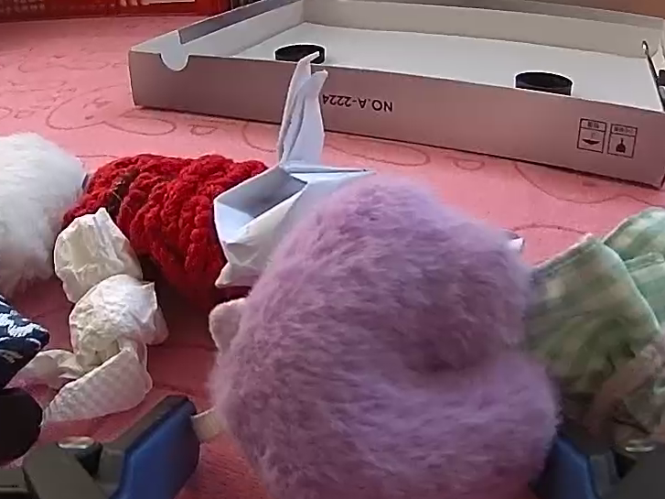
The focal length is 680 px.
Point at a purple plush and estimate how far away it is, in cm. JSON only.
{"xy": [379, 392], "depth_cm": 12.3}
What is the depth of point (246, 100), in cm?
35.5
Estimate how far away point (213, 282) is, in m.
0.184
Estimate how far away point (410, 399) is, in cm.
12.4
